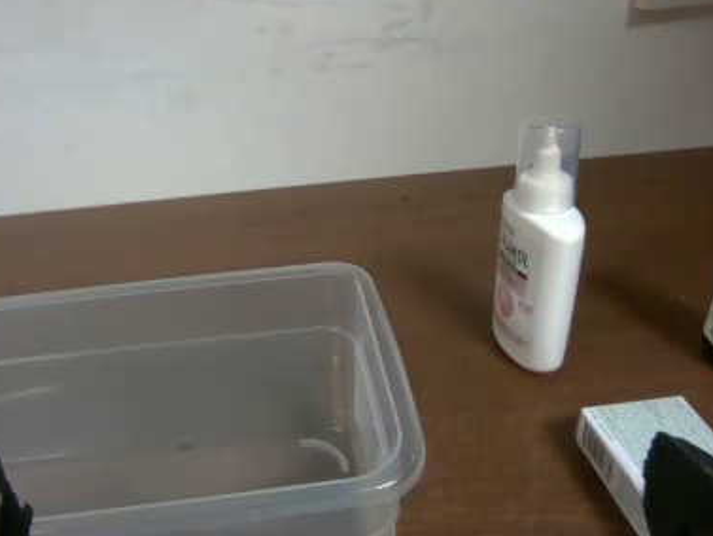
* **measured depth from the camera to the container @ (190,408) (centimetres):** 31.1
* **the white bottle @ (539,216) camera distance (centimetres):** 31.5
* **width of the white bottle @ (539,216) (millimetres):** 42
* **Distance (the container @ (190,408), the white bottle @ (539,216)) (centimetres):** 20.4
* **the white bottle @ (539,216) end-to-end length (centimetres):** 13.8
